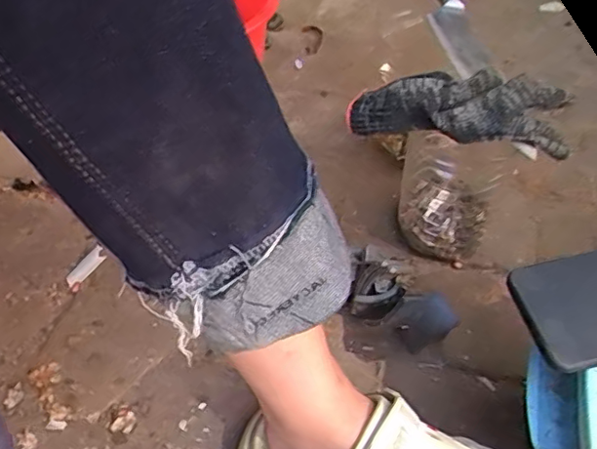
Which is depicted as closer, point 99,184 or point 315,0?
point 99,184

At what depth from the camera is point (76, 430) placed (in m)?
0.495

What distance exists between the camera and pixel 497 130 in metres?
0.436

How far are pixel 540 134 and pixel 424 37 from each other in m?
0.163

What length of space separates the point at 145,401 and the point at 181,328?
254mm

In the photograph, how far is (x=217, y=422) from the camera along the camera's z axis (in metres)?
0.492

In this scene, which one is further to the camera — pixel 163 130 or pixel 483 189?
pixel 483 189

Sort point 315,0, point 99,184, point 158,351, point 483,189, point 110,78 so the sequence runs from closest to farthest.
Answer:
point 110,78
point 99,184
point 483,189
point 158,351
point 315,0

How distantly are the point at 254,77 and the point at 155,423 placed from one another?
365 mm

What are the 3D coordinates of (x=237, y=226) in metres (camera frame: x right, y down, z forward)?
(-0.028, 0.001, 0.261)

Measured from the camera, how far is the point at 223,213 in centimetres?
25.8

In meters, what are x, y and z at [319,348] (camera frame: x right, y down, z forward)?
(0.013, 0.076, 0.342)

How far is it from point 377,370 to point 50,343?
0.320 meters

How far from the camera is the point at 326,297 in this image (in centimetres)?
29.8

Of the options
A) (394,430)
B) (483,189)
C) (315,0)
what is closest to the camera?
(394,430)

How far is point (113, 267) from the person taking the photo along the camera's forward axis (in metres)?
0.595

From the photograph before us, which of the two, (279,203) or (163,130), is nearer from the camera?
(163,130)

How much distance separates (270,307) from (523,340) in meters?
0.316

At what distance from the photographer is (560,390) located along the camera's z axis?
368 millimetres

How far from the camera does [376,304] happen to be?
1.674 feet

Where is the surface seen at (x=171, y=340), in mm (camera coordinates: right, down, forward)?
(-125, 114, 551)

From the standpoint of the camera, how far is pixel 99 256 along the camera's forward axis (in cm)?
60.1

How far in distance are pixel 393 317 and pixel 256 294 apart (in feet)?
0.797
